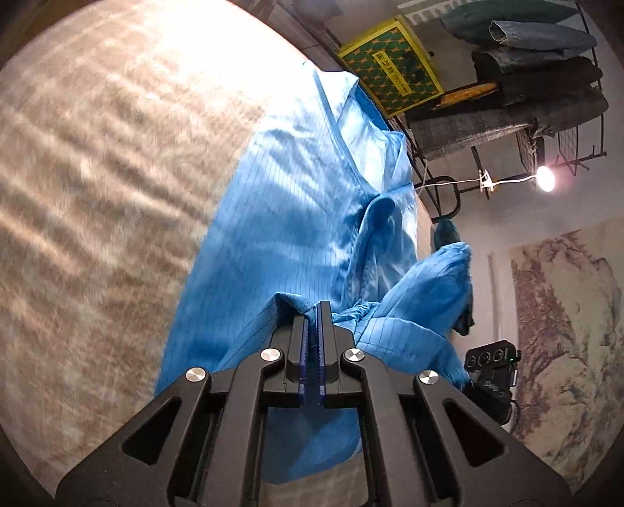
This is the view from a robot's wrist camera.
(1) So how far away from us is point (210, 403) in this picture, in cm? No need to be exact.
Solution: 6
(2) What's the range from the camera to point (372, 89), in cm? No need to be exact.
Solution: 77
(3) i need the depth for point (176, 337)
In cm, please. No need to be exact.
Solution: 12
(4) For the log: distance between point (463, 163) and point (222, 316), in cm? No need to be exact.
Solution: 171
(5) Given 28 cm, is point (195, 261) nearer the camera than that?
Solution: yes
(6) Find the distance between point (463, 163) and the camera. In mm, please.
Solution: 1334
